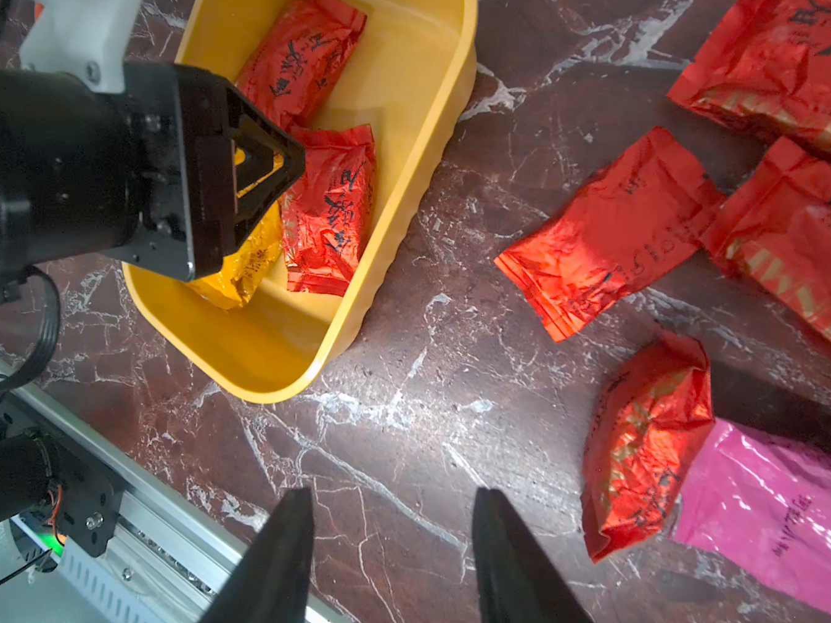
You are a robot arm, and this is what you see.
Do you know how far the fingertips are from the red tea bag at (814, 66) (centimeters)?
22.4 centimeters
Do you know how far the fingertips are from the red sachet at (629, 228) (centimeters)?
16.8 centimeters
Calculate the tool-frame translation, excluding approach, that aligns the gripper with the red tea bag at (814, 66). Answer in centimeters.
16.8 centimeters to the right and 8.2 centimeters up
